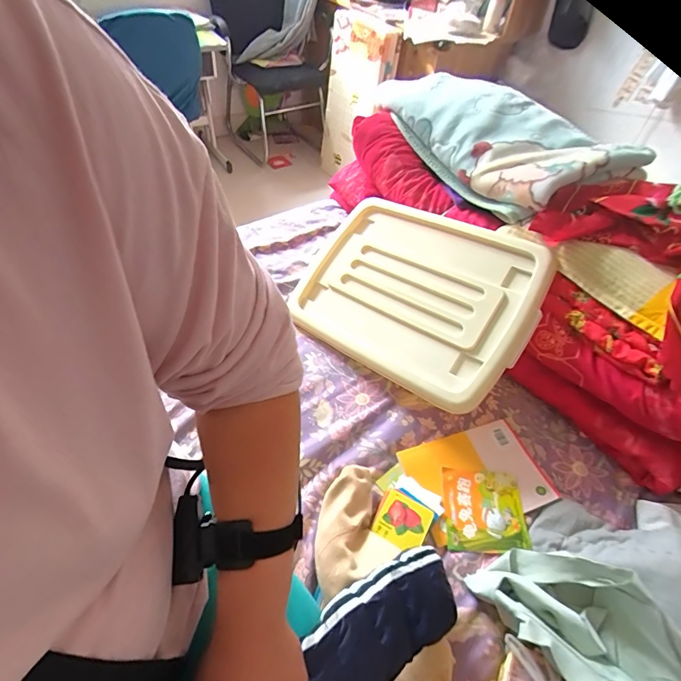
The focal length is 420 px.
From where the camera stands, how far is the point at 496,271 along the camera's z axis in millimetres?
823

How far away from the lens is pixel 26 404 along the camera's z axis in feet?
0.560

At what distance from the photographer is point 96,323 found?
7.23 inches

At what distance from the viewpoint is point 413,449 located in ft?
2.524

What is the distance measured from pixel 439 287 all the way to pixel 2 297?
2.545ft

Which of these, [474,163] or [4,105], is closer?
[4,105]

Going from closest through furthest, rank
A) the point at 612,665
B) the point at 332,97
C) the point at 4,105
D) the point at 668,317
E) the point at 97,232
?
the point at 4,105
the point at 97,232
the point at 612,665
the point at 668,317
the point at 332,97

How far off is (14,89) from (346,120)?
2002mm

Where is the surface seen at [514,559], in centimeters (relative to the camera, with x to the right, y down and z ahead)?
(26.6, 33.4, 63.6)

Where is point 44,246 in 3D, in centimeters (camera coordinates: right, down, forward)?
(-11.3, -3.6, 15.8)

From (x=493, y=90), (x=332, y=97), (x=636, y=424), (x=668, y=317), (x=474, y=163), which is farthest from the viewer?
(x=332, y=97)

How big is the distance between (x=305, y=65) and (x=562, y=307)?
1.973m

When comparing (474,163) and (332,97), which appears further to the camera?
(332,97)

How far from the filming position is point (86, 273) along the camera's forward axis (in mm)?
172

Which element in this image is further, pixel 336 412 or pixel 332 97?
pixel 332 97

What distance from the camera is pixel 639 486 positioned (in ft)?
2.473

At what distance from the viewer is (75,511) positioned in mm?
206

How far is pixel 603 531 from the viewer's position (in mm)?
678

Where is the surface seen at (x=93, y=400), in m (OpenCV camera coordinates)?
(-0.117, 0.029, 0.197)

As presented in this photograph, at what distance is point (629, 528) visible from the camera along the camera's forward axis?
2.258ft

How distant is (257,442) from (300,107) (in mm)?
2296

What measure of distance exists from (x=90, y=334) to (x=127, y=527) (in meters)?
0.125

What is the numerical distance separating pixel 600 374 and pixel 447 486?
337 millimetres
